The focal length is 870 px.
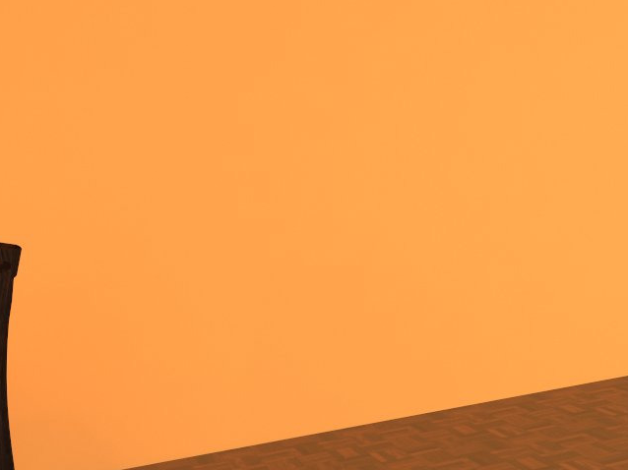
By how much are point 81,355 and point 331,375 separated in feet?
2.76

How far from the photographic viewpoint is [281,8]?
2945 millimetres

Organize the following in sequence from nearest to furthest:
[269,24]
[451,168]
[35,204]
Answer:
[35,204]
[269,24]
[451,168]

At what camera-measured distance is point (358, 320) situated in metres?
3.05

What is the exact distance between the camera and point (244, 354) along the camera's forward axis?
115 inches

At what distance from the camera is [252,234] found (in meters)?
2.93

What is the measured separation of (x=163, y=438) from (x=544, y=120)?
1788 millimetres

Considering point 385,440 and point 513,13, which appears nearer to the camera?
point 385,440

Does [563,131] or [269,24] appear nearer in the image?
[269,24]

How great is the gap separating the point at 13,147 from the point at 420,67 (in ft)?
4.55

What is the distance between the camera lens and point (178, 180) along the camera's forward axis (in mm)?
2857

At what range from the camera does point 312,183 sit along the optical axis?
299 cm

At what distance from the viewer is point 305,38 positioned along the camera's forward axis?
2973 mm

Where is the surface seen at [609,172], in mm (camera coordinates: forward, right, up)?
(3345, 1142, 241)

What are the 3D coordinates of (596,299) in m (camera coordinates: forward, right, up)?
(3.34, 1.09, -0.25)

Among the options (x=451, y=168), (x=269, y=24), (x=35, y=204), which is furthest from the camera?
(x=451, y=168)

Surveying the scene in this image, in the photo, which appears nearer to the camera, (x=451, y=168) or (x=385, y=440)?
(x=385, y=440)

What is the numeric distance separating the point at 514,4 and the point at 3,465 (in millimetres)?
2522

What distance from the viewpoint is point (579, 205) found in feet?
10.9

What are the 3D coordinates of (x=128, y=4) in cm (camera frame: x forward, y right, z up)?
(280, -58, 72)

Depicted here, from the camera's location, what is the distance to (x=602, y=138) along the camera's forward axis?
3.33 metres

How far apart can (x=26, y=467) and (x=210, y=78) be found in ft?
4.48

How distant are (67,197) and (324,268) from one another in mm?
872
